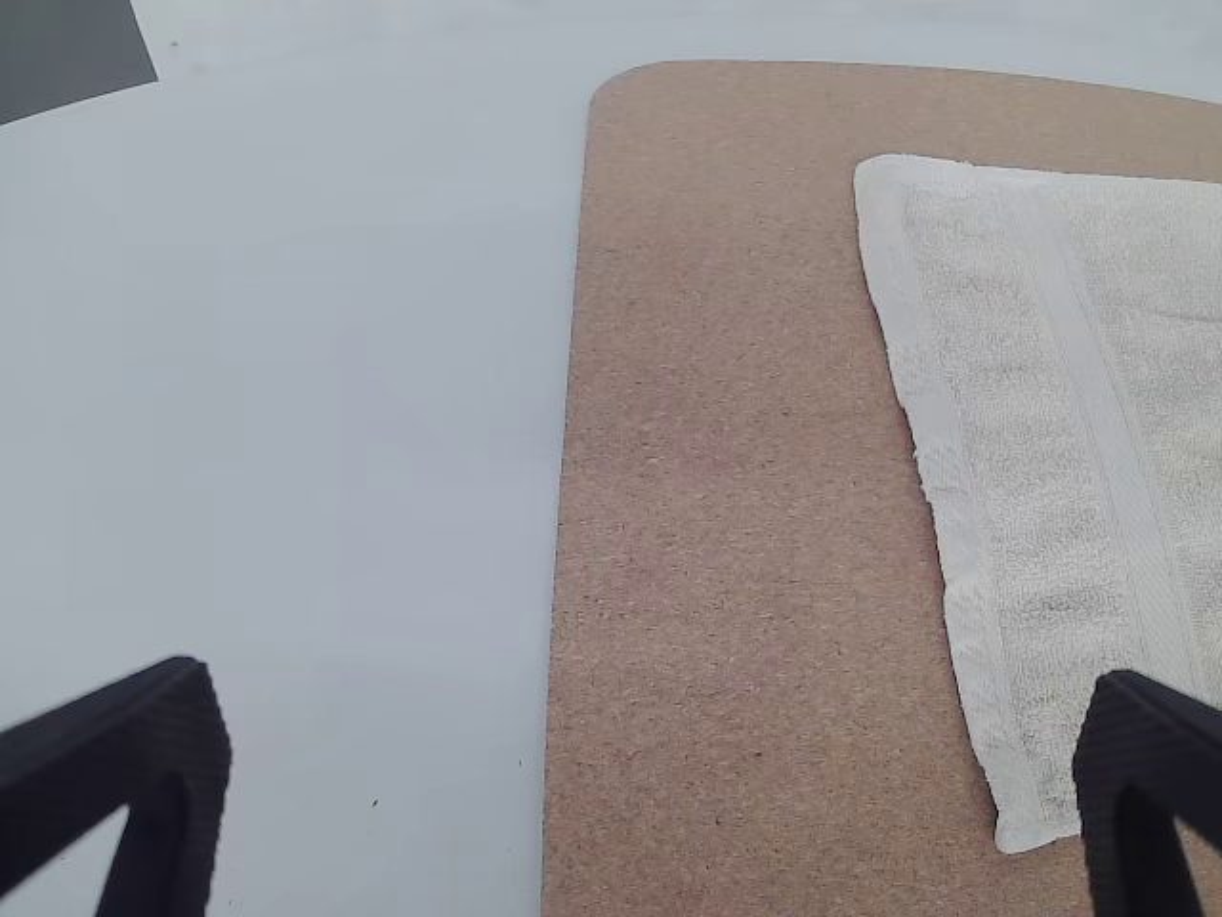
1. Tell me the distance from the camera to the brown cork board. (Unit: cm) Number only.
29.4
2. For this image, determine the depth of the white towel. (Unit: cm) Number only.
36.0
